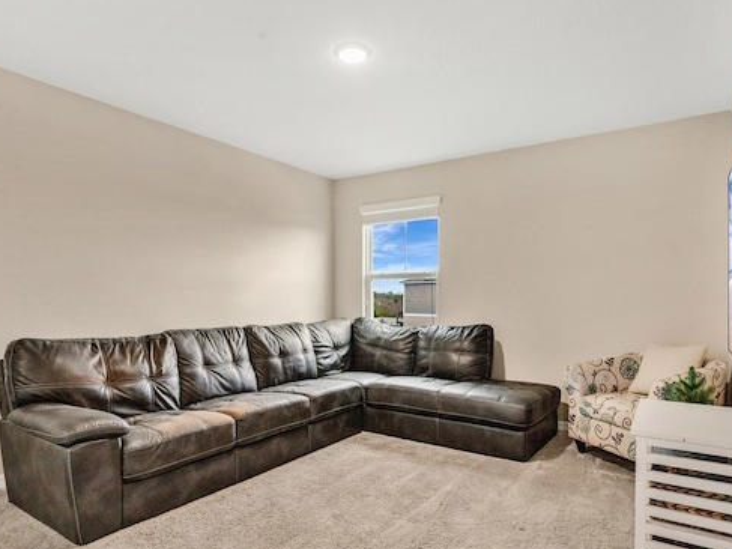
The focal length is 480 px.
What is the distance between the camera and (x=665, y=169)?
373 cm

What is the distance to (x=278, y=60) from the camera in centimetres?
280

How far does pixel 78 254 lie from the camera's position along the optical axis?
328cm

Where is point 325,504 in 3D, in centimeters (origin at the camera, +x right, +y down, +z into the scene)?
(-22, 127, 262)

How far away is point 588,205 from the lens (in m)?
4.05

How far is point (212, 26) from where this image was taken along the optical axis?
96.7 inches

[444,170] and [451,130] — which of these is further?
[444,170]

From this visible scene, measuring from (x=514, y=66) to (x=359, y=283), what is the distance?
9.95 feet

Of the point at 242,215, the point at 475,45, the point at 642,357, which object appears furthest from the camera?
the point at 242,215

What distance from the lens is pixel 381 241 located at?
17.8 feet

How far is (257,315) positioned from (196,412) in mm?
1792

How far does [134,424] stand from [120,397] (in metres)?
0.40

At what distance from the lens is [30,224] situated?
3040mm

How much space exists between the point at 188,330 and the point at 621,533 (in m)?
3.04

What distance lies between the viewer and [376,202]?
5.33 m

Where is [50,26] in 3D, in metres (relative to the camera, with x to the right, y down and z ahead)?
(-1.61, -1.26, 2.48)

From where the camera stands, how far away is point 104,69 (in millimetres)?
2945

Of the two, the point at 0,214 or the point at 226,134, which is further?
the point at 226,134

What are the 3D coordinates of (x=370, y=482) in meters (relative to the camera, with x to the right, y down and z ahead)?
(0.03, 1.29, 2.94)

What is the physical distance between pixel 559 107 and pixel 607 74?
515mm

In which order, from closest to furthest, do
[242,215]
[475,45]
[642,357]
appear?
1. [475,45]
2. [642,357]
3. [242,215]

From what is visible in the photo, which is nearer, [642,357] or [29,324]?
[29,324]

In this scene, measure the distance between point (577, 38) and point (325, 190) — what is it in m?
3.44
